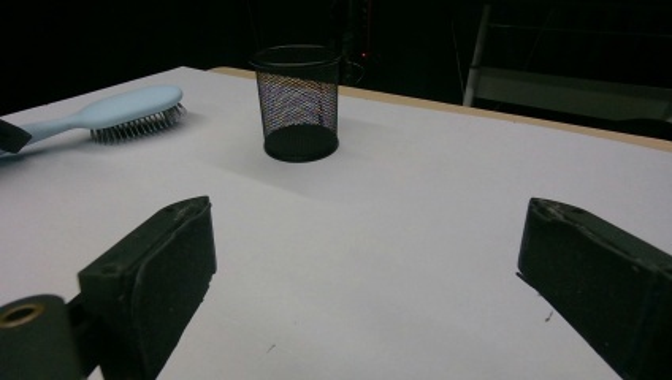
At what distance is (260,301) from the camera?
211mm

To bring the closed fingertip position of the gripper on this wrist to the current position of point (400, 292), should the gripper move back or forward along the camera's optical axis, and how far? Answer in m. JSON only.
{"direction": "forward", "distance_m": 0.103}

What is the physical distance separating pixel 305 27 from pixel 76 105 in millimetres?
1560

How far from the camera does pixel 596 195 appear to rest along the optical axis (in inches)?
11.76

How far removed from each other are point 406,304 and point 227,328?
10.5cm

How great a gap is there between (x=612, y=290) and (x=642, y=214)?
0.937 feet

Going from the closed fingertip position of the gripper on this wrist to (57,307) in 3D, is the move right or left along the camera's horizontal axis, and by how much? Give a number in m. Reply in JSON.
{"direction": "left", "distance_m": 0.052}

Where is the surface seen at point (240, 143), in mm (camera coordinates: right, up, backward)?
(-108, 53, -393)

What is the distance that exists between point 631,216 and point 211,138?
16.26 inches

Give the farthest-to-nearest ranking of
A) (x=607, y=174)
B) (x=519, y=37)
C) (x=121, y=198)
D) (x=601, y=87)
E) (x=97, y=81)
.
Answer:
(x=519, y=37) → (x=601, y=87) → (x=97, y=81) → (x=607, y=174) → (x=121, y=198)

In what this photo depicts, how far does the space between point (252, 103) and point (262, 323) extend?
0.371 m

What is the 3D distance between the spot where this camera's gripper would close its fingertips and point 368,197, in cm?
19.0

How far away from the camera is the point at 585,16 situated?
1655 millimetres

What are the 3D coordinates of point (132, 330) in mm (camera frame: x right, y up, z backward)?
(-34, -24, -57)

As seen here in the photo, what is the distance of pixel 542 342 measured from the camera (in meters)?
0.186

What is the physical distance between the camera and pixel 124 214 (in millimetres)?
284

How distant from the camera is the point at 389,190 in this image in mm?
309

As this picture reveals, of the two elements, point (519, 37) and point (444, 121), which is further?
point (519, 37)

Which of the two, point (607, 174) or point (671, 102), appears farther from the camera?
point (671, 102)

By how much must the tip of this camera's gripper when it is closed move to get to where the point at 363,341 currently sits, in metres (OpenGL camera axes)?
(0.007, -0.077, -0.076)

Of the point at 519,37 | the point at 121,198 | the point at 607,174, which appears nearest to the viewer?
the point at 121,198

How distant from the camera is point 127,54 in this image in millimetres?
1245

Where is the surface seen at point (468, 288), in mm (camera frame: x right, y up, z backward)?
(84, -63, -216)

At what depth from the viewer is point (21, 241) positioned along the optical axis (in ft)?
0.845

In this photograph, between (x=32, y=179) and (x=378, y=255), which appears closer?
(x=378, y=255)

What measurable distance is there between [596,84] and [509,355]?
5.408 ft

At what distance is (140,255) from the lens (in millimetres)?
60
